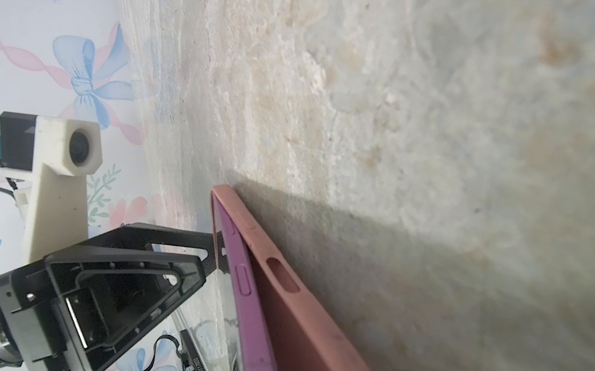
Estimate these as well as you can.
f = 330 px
1. Checking: how far is the pink phone case seen at (307, 352) from my camera right now? No need to be exact.
roughly 9 cm
2. In this photo, does the point at (421, 64) lie less than 5 cm from the point the shot was taken from? (Y/N)
N
3. I'd like the distance from the camera to the point at (460, 308). No need to be exact.
roughly 8 cm
4. What depth would a depth sensor at the camera report for the point at (466, 67)? No need to be exact.
roughly 7 cm
5. For this image, determine the depth of the point at (525, 87). No need to be exact.
roughly 6 cm
